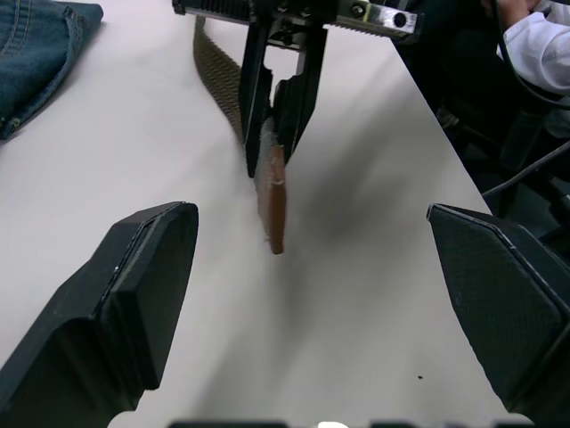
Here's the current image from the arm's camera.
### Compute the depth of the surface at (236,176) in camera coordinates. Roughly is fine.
20 cm

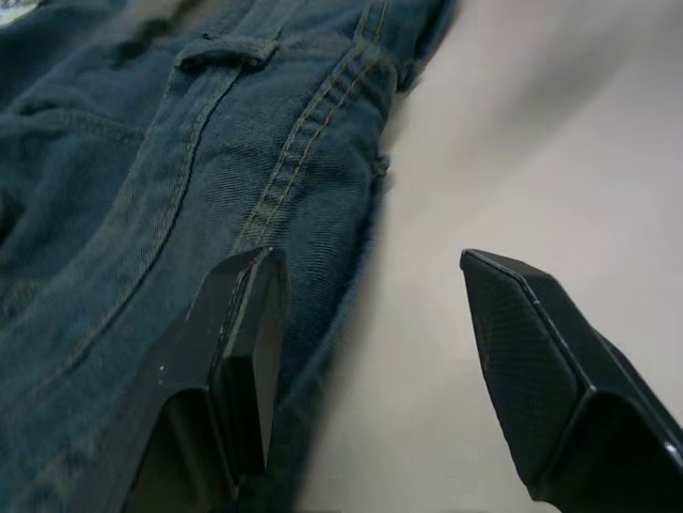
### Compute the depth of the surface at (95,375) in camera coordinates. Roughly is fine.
12 cm

